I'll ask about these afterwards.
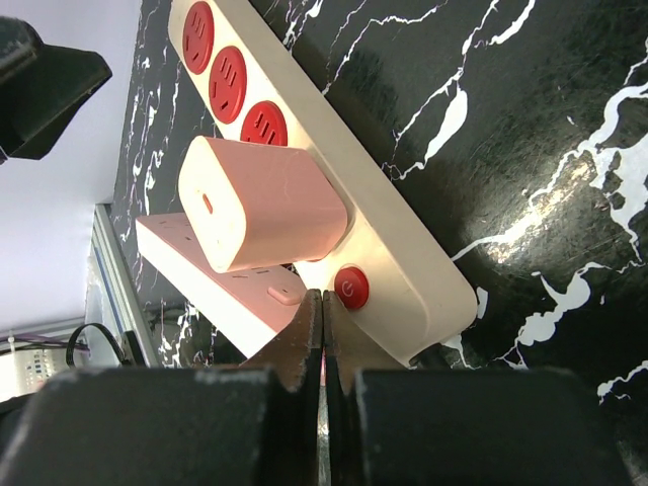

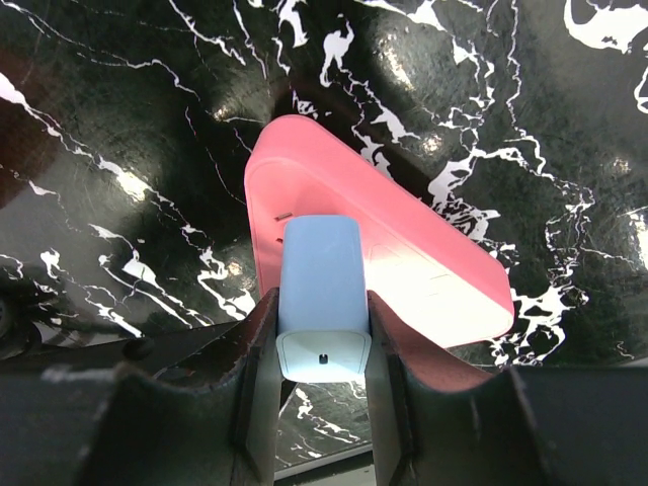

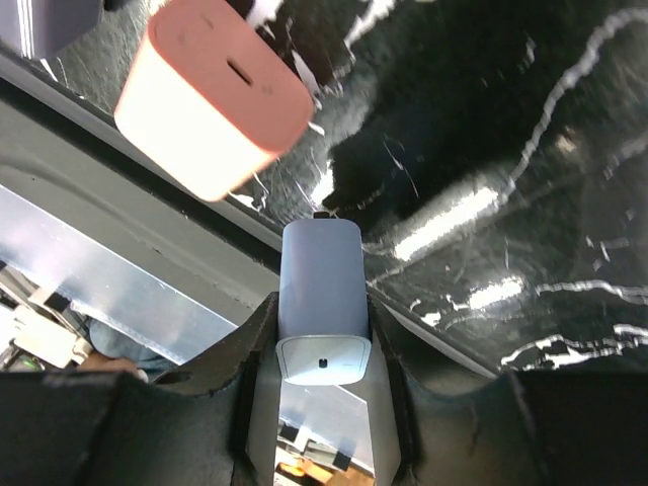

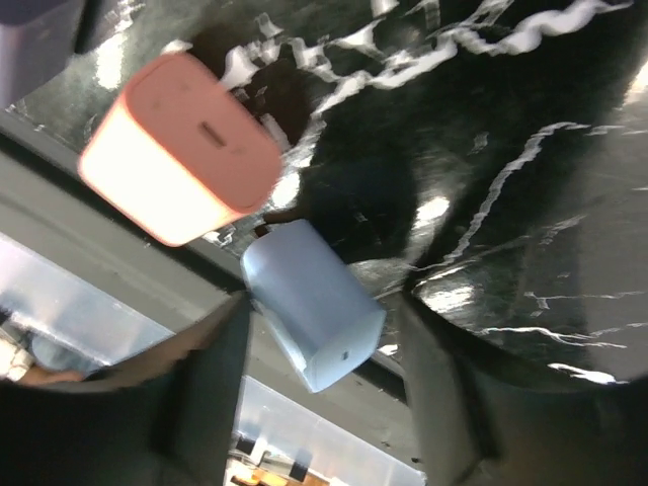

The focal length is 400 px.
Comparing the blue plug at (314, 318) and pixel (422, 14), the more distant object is the blue plug at (314, 318).
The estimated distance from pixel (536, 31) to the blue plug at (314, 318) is 9 cm.
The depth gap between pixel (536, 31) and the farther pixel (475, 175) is 3 cm.
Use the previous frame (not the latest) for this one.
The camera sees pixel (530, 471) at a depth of 4 cm.
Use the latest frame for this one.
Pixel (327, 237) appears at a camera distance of 14 cm.
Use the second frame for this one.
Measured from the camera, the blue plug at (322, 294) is 12 cm away.
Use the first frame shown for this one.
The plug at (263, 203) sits 12 cm from the camera.
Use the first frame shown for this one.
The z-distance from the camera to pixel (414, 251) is 14 cm.
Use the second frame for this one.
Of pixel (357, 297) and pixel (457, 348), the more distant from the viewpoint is pixel (457, 348).
